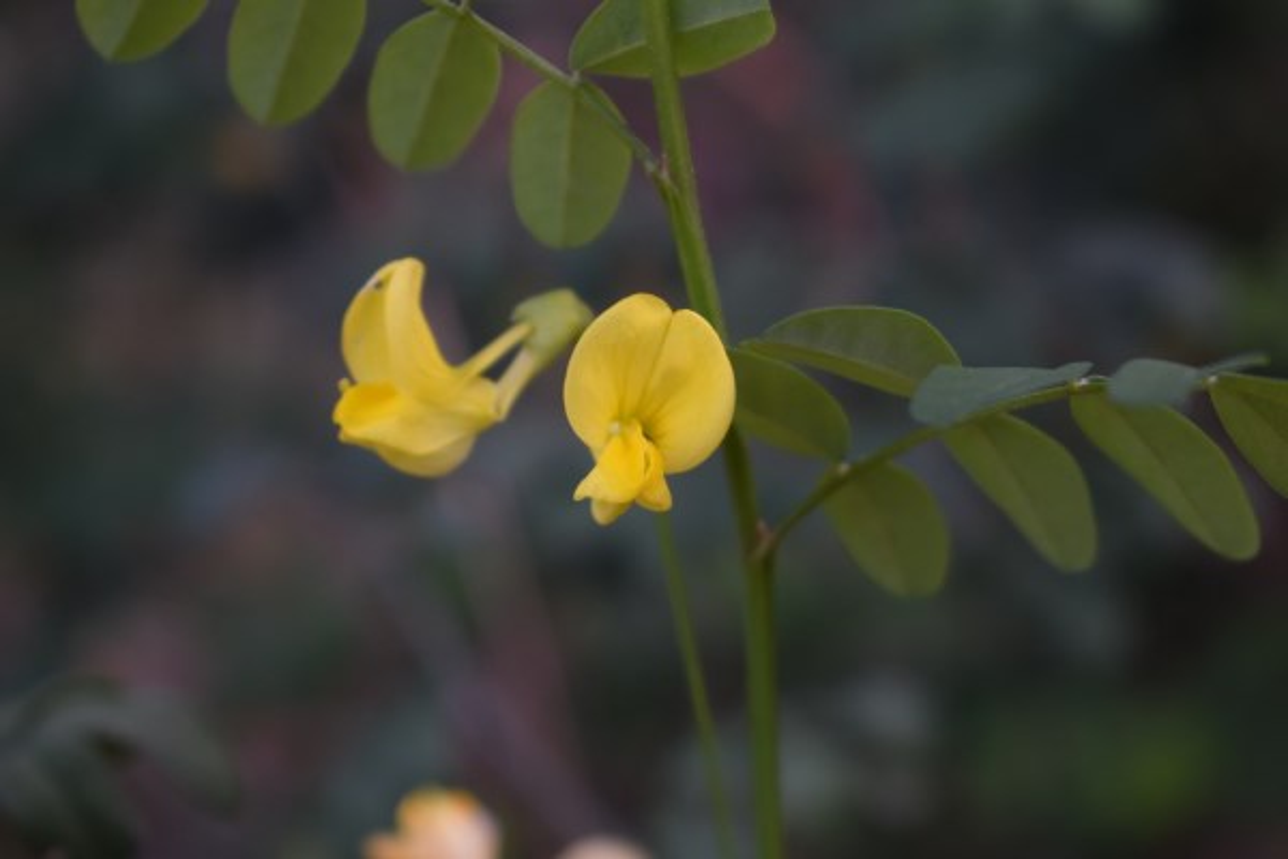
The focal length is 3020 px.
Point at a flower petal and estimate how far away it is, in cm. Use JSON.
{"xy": [688, 394], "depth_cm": 25.7}
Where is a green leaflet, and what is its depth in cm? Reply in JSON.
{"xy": [861, 346], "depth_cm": 26.7}
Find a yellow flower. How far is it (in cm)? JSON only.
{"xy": [419, 374], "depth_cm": 27.9}
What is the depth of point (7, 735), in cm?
33.4
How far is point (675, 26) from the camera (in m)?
0.27
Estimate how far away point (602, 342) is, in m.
0.26
